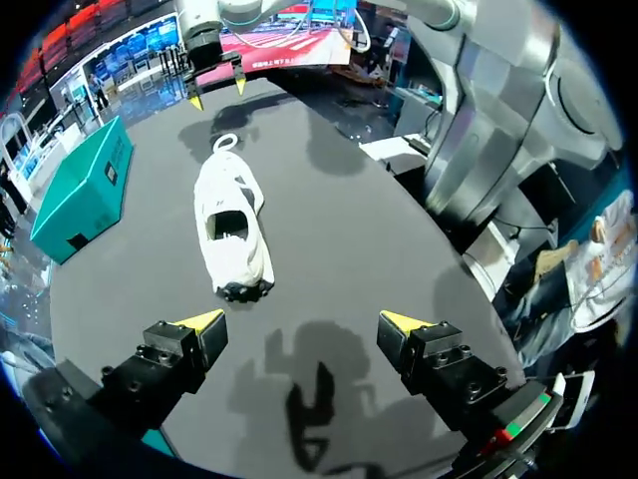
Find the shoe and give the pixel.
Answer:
[231,235]

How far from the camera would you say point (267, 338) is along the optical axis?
26.0 centimetres

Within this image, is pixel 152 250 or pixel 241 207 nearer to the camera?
pixel 241 207

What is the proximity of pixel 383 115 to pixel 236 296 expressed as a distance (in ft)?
8.807

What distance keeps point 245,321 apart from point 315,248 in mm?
155

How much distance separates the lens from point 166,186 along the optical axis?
0.398 metres

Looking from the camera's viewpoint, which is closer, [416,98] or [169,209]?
[169,209]

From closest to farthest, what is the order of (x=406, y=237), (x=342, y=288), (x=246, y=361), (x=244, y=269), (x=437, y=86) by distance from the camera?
1. (x=244, y=269)
2. (x=246, y=361)
3. (x=342, y=288)
4. (x=406, y=237)
5. (x=437, y=86)

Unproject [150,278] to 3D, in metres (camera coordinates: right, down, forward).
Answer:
(-0.279, 0.072, 0.286)

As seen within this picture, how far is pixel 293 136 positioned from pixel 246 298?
413 millimetres

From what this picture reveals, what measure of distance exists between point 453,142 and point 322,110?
6.585ft

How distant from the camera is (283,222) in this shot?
0.361 m

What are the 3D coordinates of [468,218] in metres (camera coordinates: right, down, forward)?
(0.572, -0.071, 0.608)

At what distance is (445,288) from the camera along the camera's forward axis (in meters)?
0.306

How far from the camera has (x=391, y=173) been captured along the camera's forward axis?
0.783m

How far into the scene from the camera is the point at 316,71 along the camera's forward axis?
313.2 centimetres

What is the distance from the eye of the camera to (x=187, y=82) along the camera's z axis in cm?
30.4

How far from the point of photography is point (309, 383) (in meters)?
0.229
